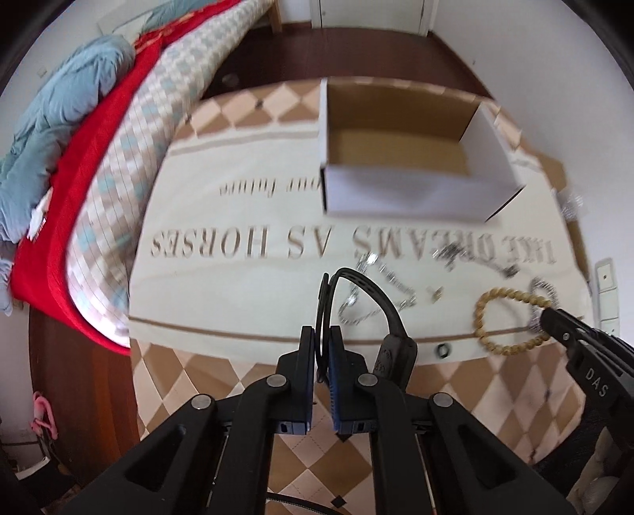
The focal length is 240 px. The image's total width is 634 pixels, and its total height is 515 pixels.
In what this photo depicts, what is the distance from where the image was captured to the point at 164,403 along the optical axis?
184mm

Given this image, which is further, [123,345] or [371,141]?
[123,345]

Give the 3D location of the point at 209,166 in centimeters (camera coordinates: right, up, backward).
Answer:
(-13.3, 12.4, -25.6)

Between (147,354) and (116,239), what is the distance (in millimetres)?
187

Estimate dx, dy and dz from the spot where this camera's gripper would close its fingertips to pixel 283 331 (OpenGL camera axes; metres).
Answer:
(-0.030, -0.019, -0.070)

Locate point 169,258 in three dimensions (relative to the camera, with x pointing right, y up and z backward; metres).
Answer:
(-0.160, 0.011, -0.226)

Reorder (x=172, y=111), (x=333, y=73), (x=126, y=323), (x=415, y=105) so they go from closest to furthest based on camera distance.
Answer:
(x=415, y=105)
(x=126, y=323)
(x=172, y=111)
(x=333, y=73)

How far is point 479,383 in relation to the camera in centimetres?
17.4

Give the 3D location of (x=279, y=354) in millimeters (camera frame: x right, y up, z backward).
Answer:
(-33, -72, -196)

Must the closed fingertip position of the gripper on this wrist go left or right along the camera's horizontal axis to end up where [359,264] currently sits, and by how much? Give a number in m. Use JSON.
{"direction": "right", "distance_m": 0.036}

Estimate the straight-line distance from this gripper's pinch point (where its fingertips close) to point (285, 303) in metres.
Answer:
0.08

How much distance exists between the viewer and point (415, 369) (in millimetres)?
184

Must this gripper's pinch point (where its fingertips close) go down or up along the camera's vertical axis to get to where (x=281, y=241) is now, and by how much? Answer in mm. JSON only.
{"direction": "up", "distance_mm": 60}

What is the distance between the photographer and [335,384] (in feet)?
0.26

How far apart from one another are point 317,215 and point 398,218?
3.06 inches

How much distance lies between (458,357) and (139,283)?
337 mm

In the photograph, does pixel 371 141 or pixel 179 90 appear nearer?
pixel 371 141

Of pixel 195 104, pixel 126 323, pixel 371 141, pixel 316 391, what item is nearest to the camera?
pixel 316 391

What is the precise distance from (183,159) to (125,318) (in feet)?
0.78

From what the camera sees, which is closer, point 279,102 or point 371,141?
point 371,141

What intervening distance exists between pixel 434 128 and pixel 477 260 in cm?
16.4

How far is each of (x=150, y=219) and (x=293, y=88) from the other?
0.27 metres

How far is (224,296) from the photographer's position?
212mm

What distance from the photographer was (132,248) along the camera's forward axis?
0.30 metres

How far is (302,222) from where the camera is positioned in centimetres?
22.7

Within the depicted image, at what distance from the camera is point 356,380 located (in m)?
0.08

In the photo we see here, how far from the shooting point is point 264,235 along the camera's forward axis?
226 millimetres
